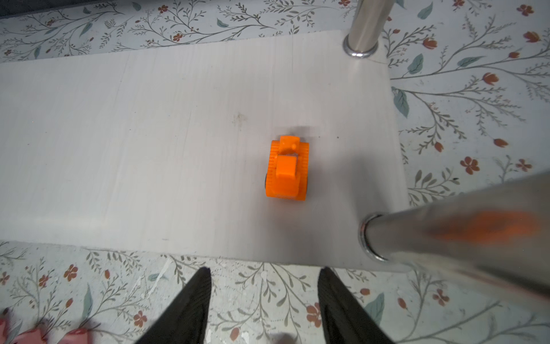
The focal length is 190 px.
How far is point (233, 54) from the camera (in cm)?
19.7
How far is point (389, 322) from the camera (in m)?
0.169
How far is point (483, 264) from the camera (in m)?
0.054
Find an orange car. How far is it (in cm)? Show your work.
Pixel: (289, 154)
Edges: (284, 198), (292, 136)
Span in pixels = √((292 - 284)² + (198 - 136)²) = 63 px
Real span ≈ 4.1 cm
Distance from the camera = focal length × real span / span in pixels = 190 × 4.1 / 63 = 12.4 cm
